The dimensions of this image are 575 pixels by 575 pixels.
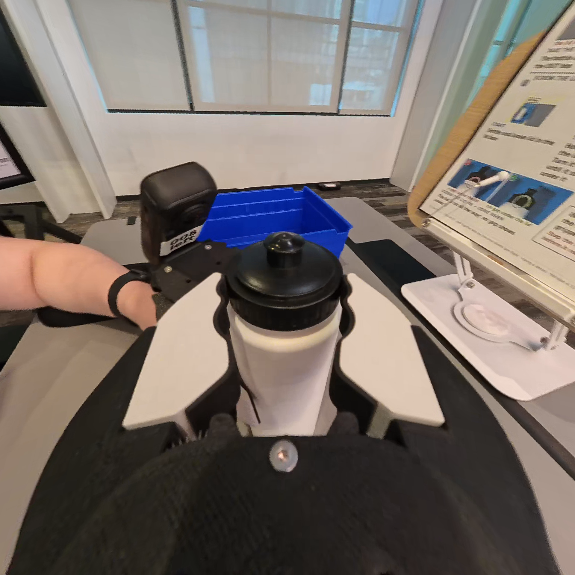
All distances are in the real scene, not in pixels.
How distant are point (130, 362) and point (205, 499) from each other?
4.9 centimetres

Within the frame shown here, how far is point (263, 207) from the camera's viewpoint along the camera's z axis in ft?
1.78

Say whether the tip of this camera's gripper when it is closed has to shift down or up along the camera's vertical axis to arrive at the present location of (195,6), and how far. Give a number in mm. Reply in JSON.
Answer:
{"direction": "up", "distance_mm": 2222}

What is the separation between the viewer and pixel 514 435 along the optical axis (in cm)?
26.5

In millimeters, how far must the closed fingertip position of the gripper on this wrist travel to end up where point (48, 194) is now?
2803

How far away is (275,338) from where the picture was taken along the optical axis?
12.8cm

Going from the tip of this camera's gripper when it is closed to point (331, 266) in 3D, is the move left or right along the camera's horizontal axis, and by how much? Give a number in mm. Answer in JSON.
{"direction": "right", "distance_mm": 25}

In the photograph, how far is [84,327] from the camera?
35.9 cm

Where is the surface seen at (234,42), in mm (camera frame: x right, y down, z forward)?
(-460, -2140, 2111)

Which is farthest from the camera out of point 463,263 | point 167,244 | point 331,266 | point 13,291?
point 463,263

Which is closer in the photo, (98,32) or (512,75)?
(512,75)

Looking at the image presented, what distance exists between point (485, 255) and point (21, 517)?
1.680 ft

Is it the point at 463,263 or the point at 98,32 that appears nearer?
the point at 463,263

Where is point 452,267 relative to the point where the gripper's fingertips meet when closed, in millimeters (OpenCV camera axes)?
(351, -35, 365)

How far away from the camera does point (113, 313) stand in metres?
0.31

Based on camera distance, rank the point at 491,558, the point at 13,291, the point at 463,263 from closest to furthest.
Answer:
the point at 491,558 < the point at 13,291 < the point at 463,263

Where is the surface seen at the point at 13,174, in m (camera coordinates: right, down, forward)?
(-0.737, -0.304, 0.650)

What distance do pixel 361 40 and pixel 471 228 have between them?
319.7cm

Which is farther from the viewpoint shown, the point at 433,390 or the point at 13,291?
the point at 13,291

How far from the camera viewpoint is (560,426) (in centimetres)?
27.4

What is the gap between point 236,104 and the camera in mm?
2376

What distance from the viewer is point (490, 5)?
2.24 metres

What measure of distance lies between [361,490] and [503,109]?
43.1 cm

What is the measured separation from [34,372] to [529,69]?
27.23 inches

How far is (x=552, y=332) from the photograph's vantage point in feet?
0.95

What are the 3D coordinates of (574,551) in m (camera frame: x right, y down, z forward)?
(0.238, 0.219, 0.200)

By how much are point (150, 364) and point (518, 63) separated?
0.47 meters
